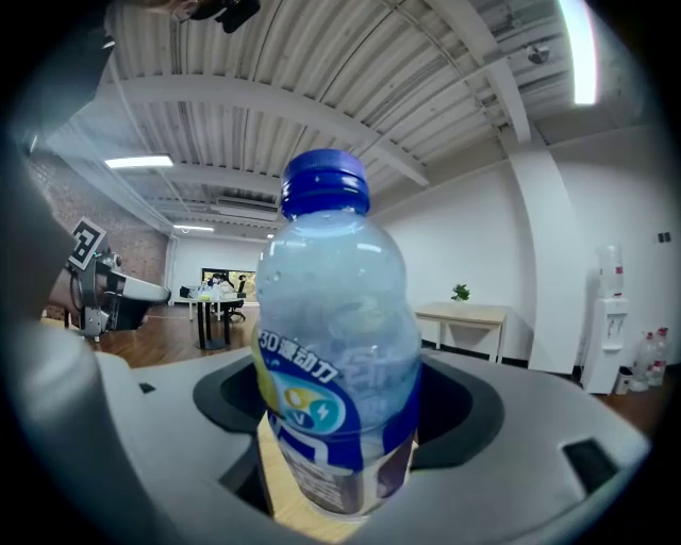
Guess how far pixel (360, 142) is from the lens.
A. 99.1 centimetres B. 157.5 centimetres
B. 157.5 centimetres
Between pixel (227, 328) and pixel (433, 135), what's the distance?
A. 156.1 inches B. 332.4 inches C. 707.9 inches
A. 156.1 inches
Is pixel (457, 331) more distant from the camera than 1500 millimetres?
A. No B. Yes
B. Yes
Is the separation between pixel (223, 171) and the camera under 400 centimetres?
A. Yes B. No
A. Yes
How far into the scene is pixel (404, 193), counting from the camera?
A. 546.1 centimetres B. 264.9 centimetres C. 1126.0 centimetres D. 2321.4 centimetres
B. 264.9 centimetres
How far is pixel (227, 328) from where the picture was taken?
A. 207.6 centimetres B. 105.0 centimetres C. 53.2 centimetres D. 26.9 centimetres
A. 207.6 centimetres
